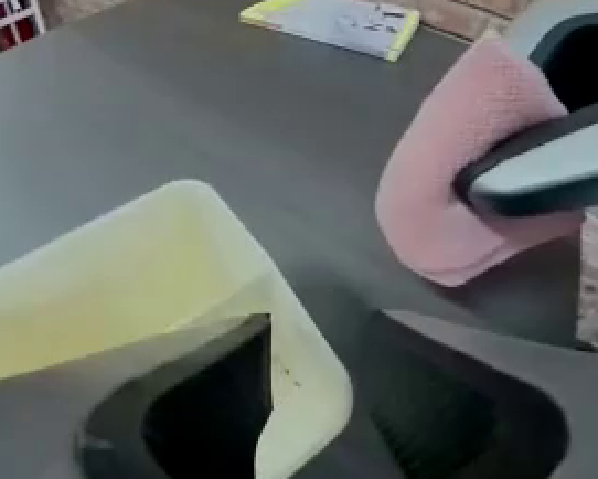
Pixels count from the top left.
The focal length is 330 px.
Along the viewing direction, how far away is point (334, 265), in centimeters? about 23.4 cm
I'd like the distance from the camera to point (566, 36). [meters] about 0.088 m
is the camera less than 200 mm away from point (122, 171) no
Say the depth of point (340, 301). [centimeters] about 22.0 cm
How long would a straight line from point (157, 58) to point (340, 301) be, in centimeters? about 39.0 cm
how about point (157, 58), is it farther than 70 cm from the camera no
